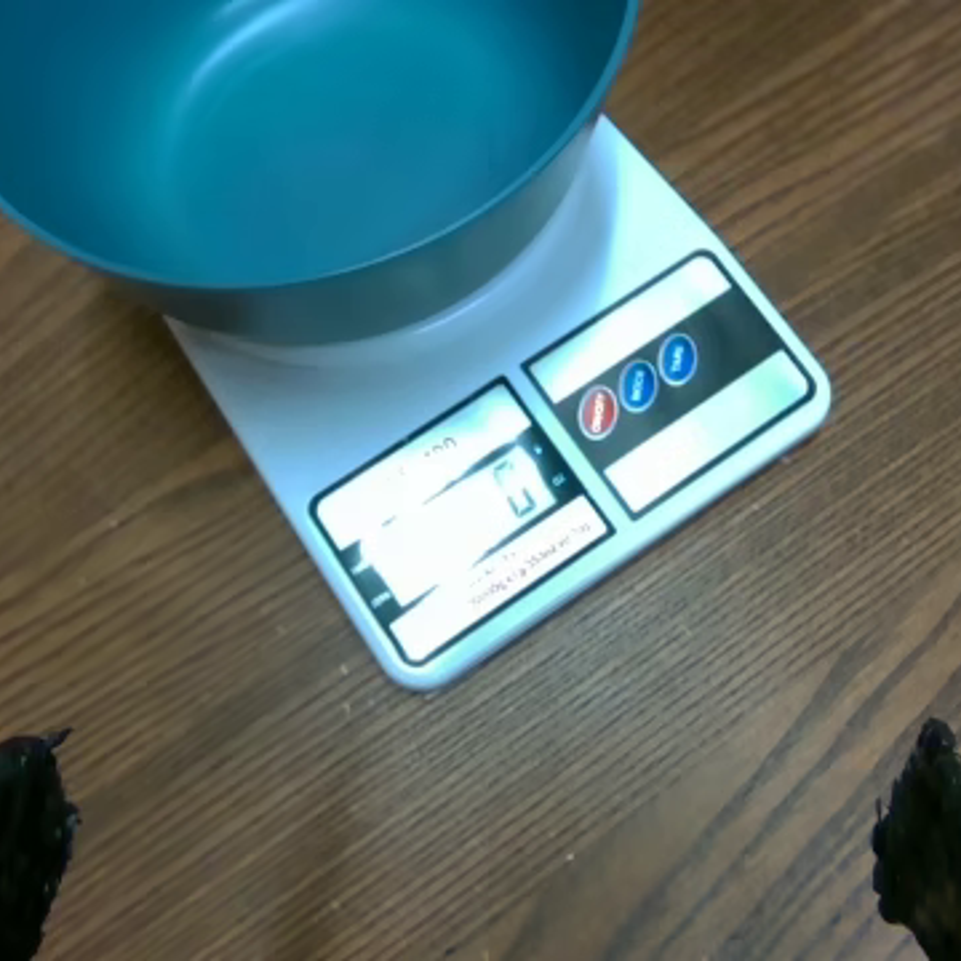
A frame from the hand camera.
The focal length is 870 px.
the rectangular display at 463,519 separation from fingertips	6in
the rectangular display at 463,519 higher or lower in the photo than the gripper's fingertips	higher
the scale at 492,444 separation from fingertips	6in
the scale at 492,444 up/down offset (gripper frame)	1in down
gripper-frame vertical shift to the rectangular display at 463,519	2in down
